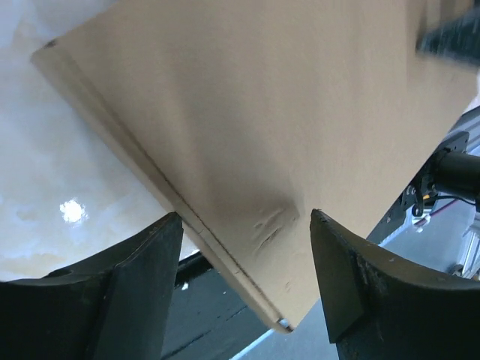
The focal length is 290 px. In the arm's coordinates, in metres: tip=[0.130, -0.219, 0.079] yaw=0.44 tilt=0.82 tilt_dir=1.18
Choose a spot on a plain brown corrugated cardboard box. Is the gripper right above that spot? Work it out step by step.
Plain brown corrugated cardboard box: at (257, 112)
Where the gripper would land: (245, 218)
Error right in the image ~ 0.008 m
Error up in the image ~ 0.052 m
Image right, in the arm's axes = (cos(yaw), sin(yaw)) = (cos(0.44), sin(0.44)) = (0.905, 0.426)
Image up, in the arm's axes = (-sin(yaw), cos(yaw)) = (-0.426, 0.905)
Move = error right * image right + error up * image up = 0.008 * (0.905, 0.426) + 0.052 * (-0.426, 0.905) = (-0.015, 0.050) m
New position = tip + move = (0.130, -0.219) + (-0.015, 0.050) = (0.115, -0.169) m
Length of the move = sqrt((-0.015)**2 + 0.050**2) = 0.052 m
Lined up (within 0.02 m)? 0.052 >= 0.02, so no
